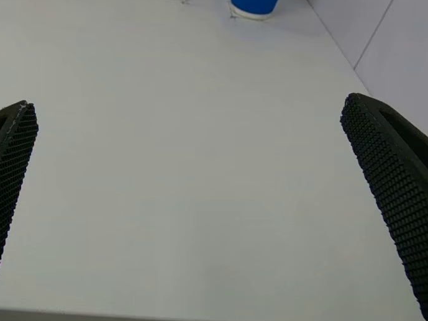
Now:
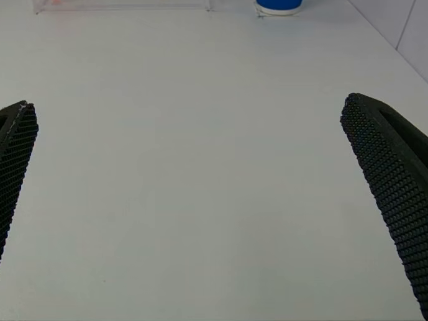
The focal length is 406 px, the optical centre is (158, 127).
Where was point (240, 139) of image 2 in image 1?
[202, 138]
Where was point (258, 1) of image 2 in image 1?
[233, 1]
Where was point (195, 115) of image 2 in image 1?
[161, 109]
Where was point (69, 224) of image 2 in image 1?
[23, 206]
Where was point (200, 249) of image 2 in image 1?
[154, 244]
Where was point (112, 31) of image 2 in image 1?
[84, 10]
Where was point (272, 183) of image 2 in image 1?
[228, 185]
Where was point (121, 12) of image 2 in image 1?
out of view
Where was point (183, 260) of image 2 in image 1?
[136, 253]
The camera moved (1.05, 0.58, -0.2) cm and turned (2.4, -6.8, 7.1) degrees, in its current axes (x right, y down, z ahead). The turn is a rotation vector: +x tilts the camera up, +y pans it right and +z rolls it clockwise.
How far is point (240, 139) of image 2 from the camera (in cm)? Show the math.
Match in image 1: (202, 138)
Lens distortion: small
Without the rotation = (202, 138) rotated by (-2.4, 6.8, -7.1) degrees = (254, 147)
Parallax in x = 254 - 240 = 14 px
Pixels from centre = 254 - 158 = 96 px
Depth = (focal length × move right - pixels from centre × move ahead) / parallax = (406 × 1.05 - 96 × (-0.2)) / 14 = (426.3 - (-19.2)) / 14 = 445.5 / 14 = 31.8 cm
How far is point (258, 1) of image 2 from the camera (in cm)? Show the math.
Match in image 1: (233, 1)
Lens distortion: small
Without the rotation = (233, 1) rotated by (-2.4, 6.8, -7.1) degrees = (267, 5)
Parallax in x = 267 - 258 = 9 px, too small to triangulate
Estimated depth ≈ 52.1 cm
